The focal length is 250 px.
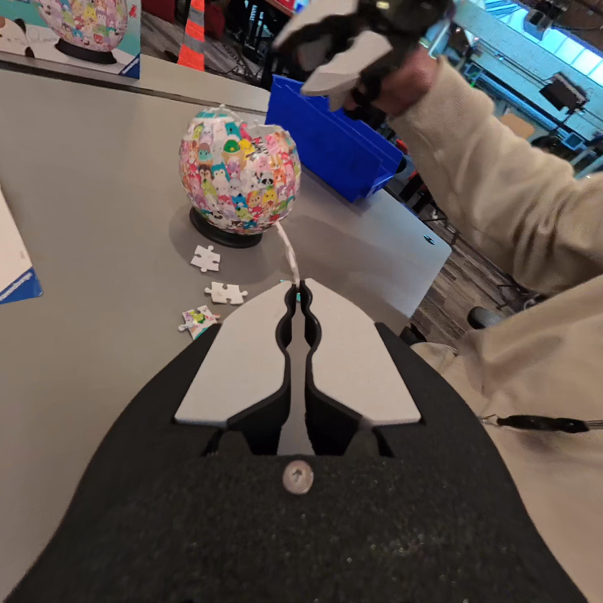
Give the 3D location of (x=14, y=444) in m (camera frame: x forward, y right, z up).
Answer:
(0.138, -0.157, -0.078)

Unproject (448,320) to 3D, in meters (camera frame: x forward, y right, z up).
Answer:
(1.850, 1.076, -0.139)

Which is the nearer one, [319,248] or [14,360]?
[14,360]

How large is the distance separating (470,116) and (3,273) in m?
0.486

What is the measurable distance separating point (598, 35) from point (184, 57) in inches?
283.58

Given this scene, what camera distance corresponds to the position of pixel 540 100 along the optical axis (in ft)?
15.287

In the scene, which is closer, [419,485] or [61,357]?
[419,485]

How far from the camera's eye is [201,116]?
22.8cm

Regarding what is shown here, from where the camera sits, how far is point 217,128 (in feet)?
0.715

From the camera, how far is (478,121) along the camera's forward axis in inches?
12.19

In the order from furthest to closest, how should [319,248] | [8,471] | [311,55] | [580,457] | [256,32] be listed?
[256,32]
[319,248]
[311,55]
[580,457]
[8,471]

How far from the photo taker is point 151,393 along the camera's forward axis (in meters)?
0.069

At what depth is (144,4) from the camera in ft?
9.630

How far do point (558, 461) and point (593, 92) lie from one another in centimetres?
773.5

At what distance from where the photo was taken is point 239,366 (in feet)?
0.254

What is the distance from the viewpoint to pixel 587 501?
18.3cm

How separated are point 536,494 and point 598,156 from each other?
24.540 ft

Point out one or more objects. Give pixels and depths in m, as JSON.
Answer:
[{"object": "puzzle ball", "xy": [240, 176], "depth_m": 0.224}]
